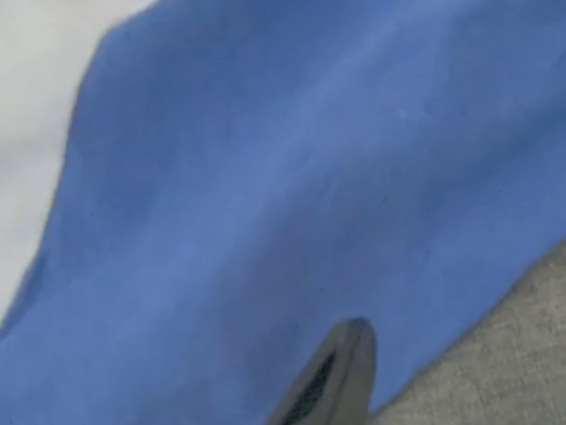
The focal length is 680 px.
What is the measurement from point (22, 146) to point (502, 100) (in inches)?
4.41

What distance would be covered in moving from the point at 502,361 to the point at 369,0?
82 millimetres

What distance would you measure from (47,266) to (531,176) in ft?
0.36

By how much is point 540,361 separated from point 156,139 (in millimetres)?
95

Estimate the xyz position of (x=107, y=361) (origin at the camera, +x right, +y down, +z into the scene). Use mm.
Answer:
(-34, 30, 152)

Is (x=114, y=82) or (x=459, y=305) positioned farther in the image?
(x=114, y=82)

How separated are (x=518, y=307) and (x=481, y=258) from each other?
0.01 metres

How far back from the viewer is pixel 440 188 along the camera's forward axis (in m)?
0.13

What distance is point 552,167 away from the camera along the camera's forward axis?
0.13 metres

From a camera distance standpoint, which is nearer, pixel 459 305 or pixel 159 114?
pixel 459 305

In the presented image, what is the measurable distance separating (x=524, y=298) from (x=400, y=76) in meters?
0.05

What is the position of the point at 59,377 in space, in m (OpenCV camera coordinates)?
(-0.044, 0.035, 0.159)

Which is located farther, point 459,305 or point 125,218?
point 125,218

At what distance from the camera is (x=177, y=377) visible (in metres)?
0.14

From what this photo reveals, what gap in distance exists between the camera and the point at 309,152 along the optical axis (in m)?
0.14

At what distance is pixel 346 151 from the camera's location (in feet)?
0.44

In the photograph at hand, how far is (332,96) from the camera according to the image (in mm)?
141

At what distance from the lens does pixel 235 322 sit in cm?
14.1

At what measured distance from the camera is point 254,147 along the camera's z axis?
0.503 ft

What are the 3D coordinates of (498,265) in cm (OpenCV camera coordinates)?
(4.1, 1.0, 12.8)

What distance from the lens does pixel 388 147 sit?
131 mm
